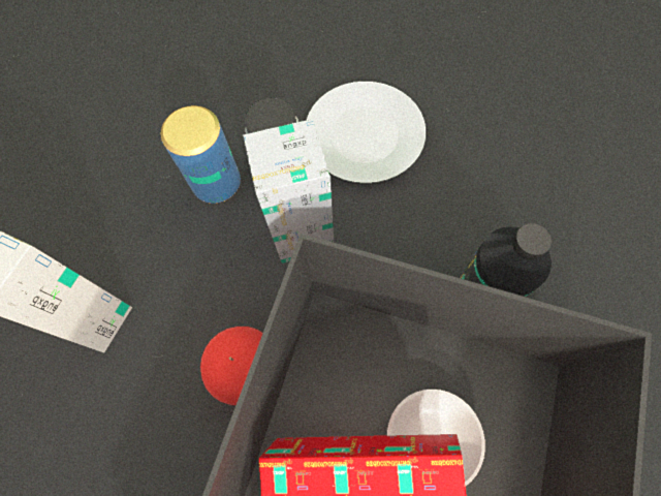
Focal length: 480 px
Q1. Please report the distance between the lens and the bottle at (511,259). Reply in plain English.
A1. The distance between the lens and the bottle at (511,259) is 44.1 centimetres.

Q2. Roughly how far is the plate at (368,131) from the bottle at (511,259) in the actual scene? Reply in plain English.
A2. The distance of the plate at (368,131) from the bottle at (511,259) is about 30.2 centimetres.

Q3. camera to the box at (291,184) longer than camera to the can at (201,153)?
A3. No

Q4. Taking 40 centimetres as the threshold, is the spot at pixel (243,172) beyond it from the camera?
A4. Yes

